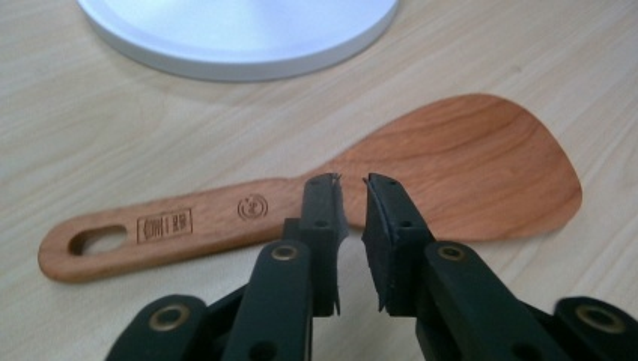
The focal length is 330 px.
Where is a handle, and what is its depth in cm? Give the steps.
Position in the image: (193, 224)
Edge pixels: (166, 199), (179, 259)
Size in the image = √((179 - 166)² + (259 - 199)²) = 61 px
Actual size ≈ 2.4 cm
Depth = focal length × actual size / size in the image = 330 × 2.4 / 61 = 13.0 cm
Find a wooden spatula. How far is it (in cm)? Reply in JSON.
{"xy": [477, 161], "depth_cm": 14.6}
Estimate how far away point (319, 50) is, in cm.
16.8
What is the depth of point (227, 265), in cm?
12.4
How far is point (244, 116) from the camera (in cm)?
15.9
